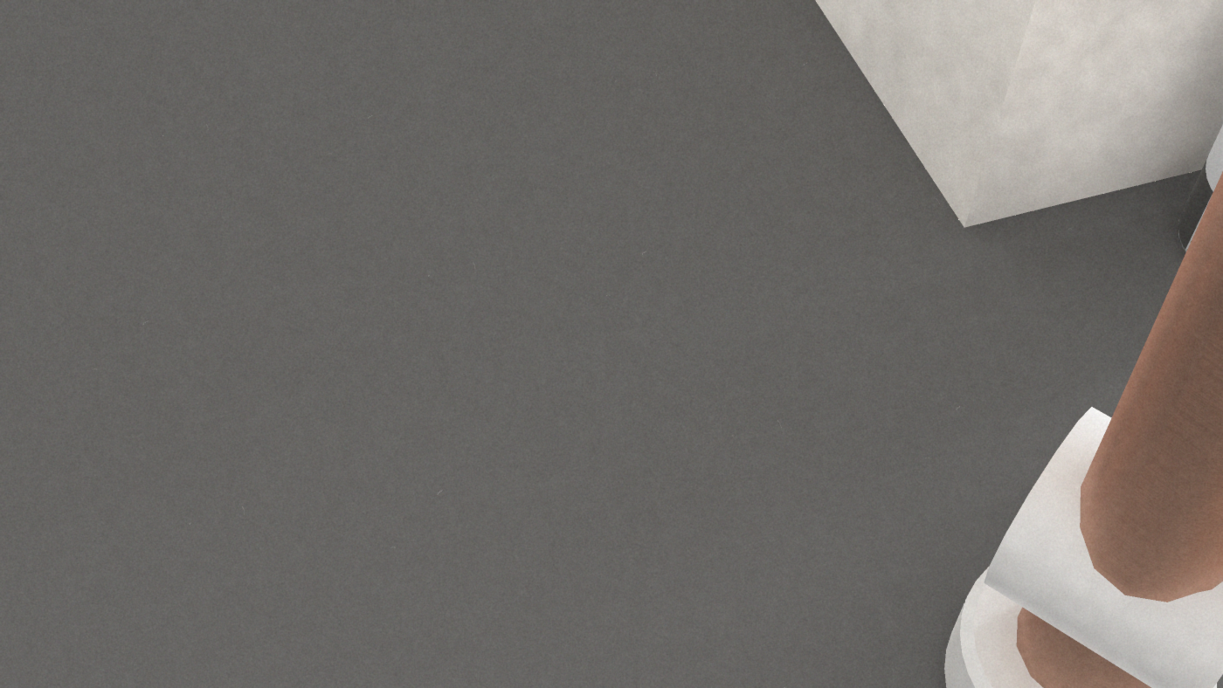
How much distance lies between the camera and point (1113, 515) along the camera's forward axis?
18.20 inches

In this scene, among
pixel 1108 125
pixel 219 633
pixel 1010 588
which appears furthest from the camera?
pixel 1108 125

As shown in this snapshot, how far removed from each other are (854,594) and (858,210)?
20.5 cm

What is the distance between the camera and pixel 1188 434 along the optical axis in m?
0.408

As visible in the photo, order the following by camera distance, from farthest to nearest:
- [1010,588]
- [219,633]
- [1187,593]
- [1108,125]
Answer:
1. [1108,125]
2. [219,633]
3. [1010,588]
4. [1187,593]

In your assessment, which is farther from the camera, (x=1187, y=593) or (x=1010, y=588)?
(x=1010, y=588)

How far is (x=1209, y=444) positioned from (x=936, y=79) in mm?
352

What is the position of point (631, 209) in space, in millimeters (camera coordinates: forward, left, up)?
(733, -9, 62)

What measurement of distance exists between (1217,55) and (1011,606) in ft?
0.934

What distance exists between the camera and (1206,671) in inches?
18.79

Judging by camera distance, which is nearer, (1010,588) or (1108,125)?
(1010,588)

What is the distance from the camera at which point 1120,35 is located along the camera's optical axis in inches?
26.18

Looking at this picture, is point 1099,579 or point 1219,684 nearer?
point 1099,579

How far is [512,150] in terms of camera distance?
75.4cm

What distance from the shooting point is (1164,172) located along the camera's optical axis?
75.5cm

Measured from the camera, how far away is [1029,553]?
1.631 feet

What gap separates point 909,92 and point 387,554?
336 mm

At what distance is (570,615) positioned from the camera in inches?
23.60

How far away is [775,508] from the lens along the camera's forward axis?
0.633m

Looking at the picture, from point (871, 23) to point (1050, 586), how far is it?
363mm

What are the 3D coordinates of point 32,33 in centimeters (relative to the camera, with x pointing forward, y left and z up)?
(79.2, 28.9, 15.5)

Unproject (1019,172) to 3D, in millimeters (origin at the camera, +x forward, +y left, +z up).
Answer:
(715, -184, 77)

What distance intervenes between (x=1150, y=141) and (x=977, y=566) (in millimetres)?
237
